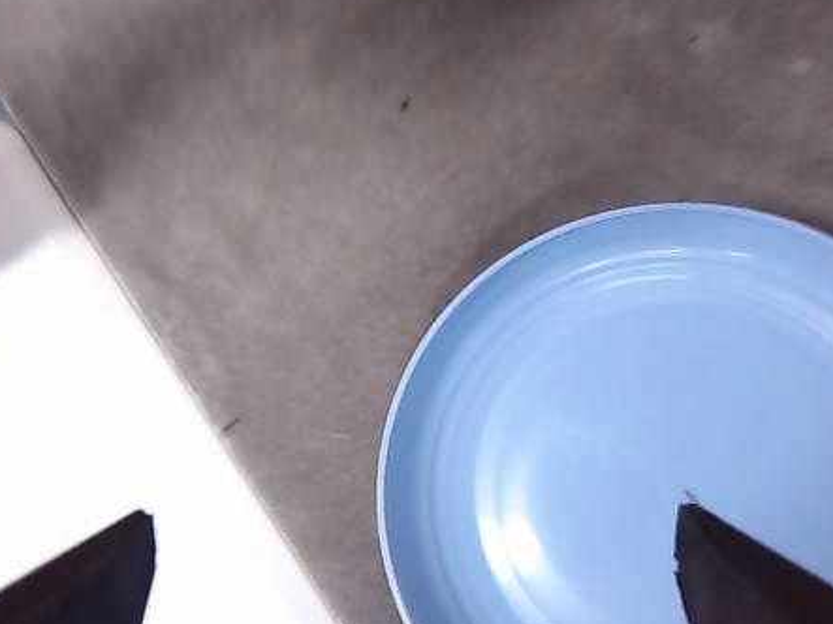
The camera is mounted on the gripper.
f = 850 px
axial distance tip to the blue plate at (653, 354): 0.178 m
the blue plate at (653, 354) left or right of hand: right
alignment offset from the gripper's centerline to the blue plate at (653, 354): right by 0.085 m, down by 0.046 m
